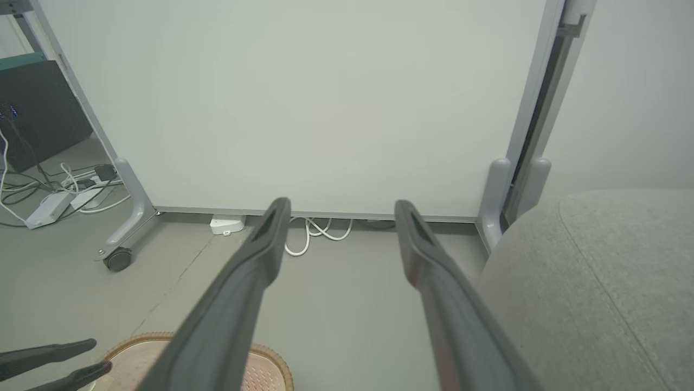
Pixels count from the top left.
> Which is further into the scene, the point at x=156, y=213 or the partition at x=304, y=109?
I think the point at x=156, y=213.
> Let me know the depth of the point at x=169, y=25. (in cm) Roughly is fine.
49 centimetres or so.
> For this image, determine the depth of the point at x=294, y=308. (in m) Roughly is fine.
It's roughly 0.57 metres from the lens.
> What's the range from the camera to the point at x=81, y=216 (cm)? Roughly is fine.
About 91 centimetres.
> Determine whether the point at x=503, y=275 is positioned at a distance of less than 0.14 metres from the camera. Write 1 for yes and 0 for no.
0
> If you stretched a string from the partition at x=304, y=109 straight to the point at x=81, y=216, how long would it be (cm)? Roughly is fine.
Somewhere around 96 centimetres.
